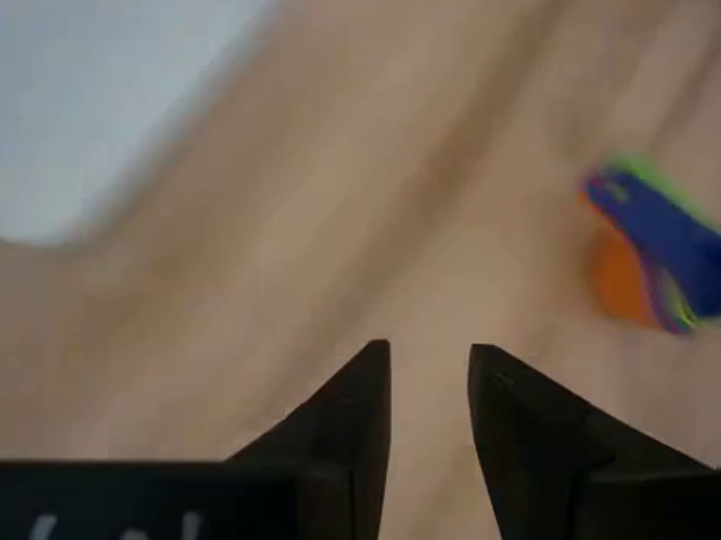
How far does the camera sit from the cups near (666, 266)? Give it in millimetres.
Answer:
297 millimetres
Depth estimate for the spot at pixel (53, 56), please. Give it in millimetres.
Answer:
246 millimetres
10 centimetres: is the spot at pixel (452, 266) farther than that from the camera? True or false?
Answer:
true
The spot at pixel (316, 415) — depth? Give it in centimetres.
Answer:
7.1 centimetres
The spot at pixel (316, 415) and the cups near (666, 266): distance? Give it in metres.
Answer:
0.296 metres
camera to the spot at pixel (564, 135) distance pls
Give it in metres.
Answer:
0.351 metres
